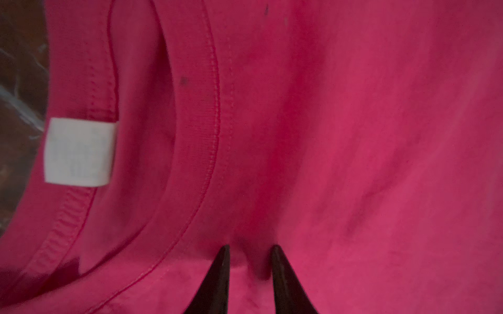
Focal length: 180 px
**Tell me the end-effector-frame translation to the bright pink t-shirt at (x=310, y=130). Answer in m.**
Right 0.032 m / up 0.058 m / forward 0.026 m

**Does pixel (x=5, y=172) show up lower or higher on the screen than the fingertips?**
Higher

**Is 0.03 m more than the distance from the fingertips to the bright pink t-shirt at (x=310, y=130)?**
No

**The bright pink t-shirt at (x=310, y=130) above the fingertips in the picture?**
Yes

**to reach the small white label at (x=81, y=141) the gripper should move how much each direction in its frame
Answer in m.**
Left 0.075 m / up 0.058 m / forward 0.013 m

